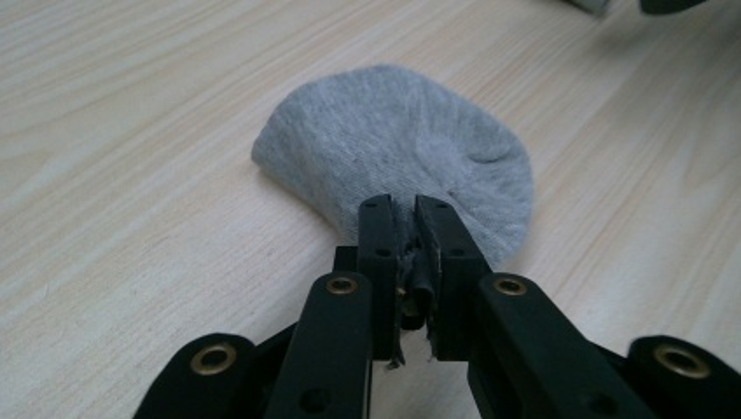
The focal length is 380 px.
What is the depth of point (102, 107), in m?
0.148
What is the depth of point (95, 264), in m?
0.117
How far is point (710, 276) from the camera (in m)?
0.124
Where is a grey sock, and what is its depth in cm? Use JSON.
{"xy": [371, 133], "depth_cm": 10.2}
